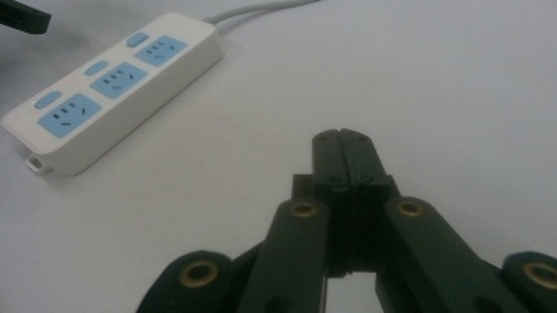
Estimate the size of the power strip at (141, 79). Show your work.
Physical size ≈ 15.9 cm
Endpoints: (32, 150), (216, 32)
Size in pixels = √((216 − 32)² + (150 − 32)²) = 219 px
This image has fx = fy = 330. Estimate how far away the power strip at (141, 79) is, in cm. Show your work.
Depth = focal length × physical size ÷ size in pixels = 330 × 15.9 ÷ 219 = 24.0 cm
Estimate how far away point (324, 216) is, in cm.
6.9
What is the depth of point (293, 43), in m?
0.31
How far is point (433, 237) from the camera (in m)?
0.06
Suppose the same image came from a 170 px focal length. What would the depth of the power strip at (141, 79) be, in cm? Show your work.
Depth = focal length × physical size ÷ size in pixels = 170 × 15.9 ÷ 219 = 12.3 cm
